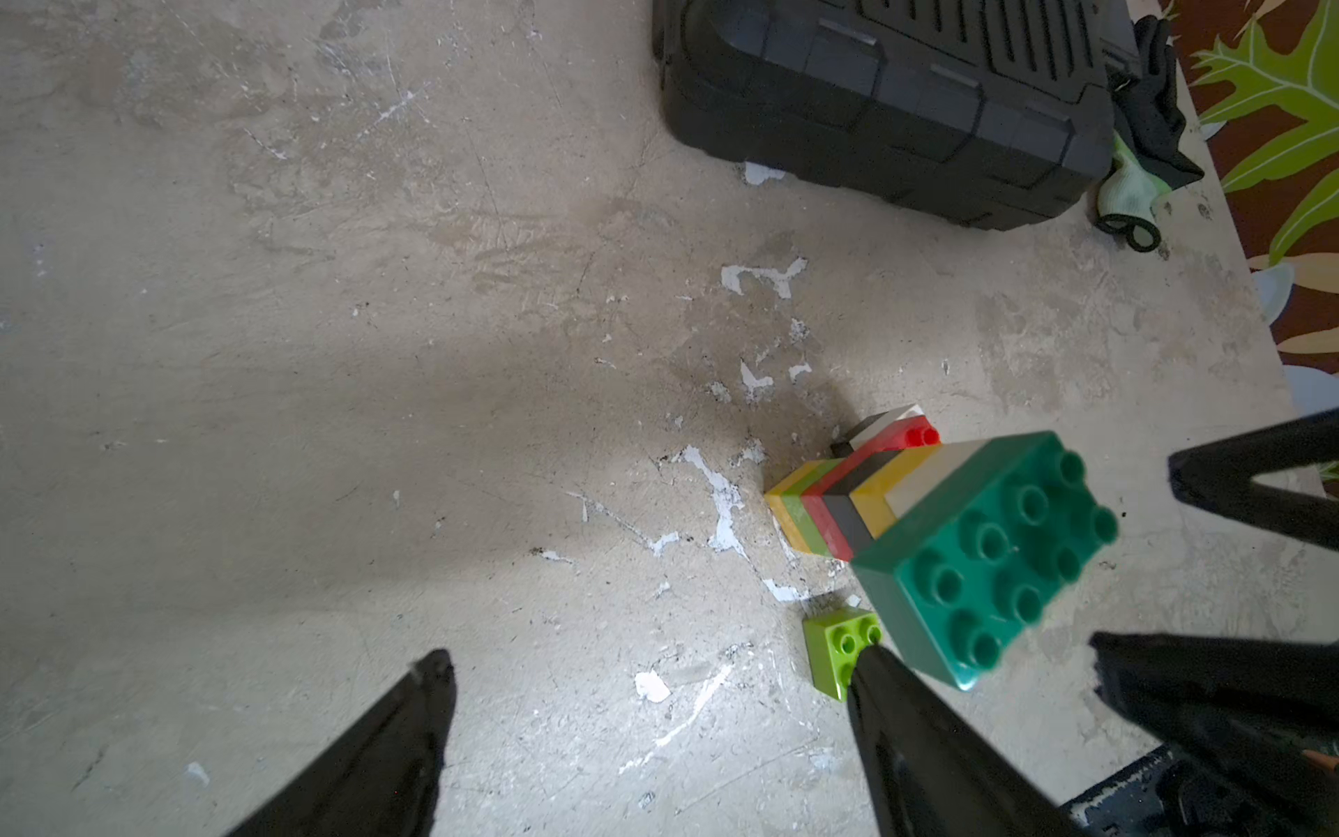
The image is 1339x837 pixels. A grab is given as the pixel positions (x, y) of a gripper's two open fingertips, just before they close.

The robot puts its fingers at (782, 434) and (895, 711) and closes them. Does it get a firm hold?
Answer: No

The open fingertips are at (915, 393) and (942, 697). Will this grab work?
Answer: Yes

